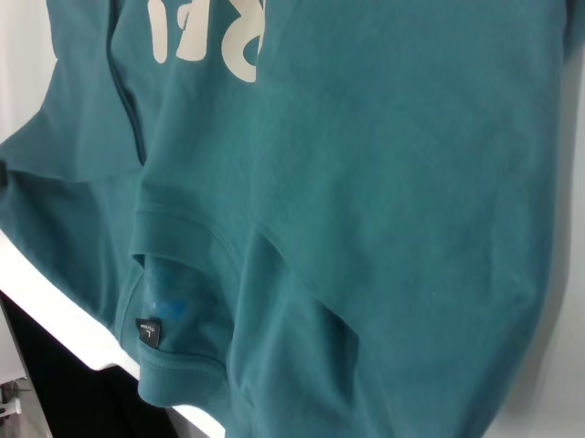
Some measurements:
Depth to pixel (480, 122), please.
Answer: From where the picture was taken, pixel (480, 122) is about 18 cm away.
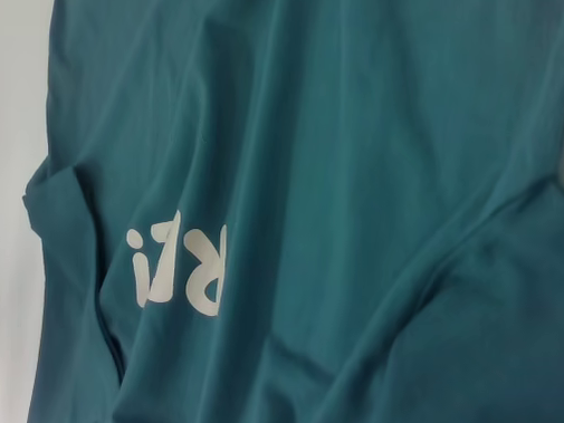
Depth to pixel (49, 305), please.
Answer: From where the picture was taken, pixel (49, 305) is about 54 cm away.
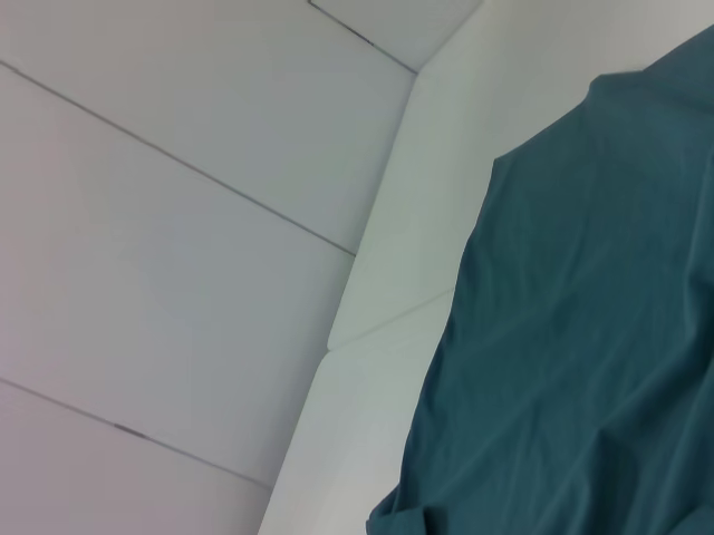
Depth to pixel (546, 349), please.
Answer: From where the picture was taken, pixel (546, 349) is about 51 cm away.
